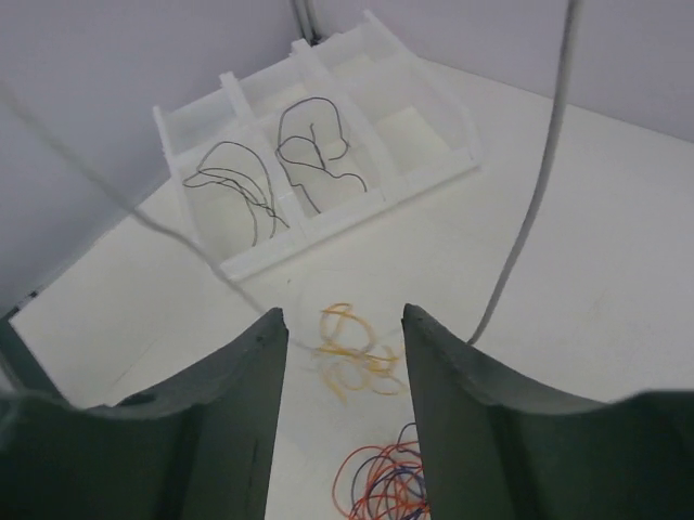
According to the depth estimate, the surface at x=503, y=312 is 44.7 centimetres from the camera.
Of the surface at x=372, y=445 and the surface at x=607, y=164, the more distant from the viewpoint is the surface at x=607, y=164.
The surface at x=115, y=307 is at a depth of 54.6 centimetres.
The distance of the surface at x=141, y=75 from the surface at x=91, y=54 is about 7.1 centimetres.
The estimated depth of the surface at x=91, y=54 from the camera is 55.5 centimetres.
